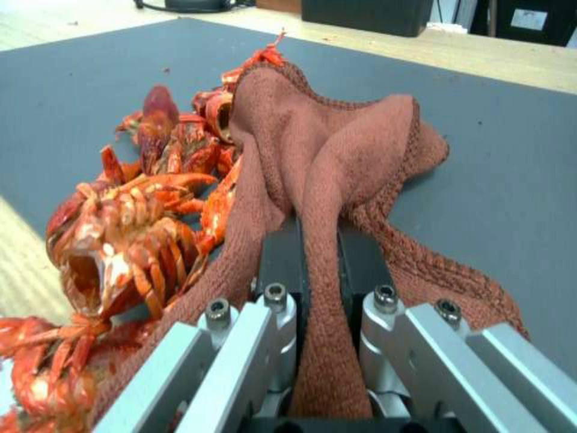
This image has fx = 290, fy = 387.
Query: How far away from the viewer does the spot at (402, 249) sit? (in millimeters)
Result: 136 mm
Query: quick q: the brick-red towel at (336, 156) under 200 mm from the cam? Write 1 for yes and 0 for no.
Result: 1
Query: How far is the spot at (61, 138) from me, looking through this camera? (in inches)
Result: 8.7 in
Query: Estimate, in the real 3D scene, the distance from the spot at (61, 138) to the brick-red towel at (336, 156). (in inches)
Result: 8.5 in
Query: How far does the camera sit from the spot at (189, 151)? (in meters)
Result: 0.189 m
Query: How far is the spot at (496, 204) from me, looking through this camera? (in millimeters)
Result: 175 mm
